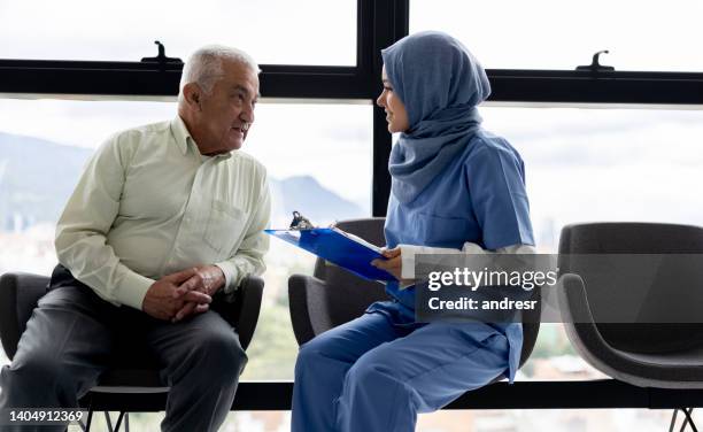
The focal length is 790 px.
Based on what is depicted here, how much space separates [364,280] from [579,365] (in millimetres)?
1102

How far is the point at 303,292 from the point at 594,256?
1.11 metres

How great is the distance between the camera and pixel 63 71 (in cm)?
320

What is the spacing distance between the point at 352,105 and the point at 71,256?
4.47 ft

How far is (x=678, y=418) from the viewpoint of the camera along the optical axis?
134 inches

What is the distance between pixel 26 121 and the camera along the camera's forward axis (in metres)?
3.30

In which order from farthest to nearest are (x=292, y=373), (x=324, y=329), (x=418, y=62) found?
(x=292, y=373) → (x=324, y=329) → (x=418, y=62)

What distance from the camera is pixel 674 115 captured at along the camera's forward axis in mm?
3396

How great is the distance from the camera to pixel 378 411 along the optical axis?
1.92 metres

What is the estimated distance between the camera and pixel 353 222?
294cm

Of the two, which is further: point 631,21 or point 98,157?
point 631,21

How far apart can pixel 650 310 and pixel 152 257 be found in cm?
179

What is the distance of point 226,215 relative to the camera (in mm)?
2609

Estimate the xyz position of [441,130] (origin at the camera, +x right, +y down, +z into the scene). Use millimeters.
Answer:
(255, -242, 2244)

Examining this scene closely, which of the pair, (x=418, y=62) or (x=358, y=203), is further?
(x=358, y=203)

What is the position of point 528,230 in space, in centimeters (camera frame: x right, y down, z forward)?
(47, 4, 212)

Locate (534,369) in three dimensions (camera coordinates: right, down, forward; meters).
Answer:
(0.76, 0.63, 3.28)

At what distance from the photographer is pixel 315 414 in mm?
2164

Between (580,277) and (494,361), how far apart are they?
0.70 metres

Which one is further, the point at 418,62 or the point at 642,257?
the point at 642,257

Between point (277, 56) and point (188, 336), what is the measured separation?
4.66 feet

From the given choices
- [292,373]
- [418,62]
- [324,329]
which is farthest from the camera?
[292,373]

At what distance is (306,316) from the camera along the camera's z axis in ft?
8.34
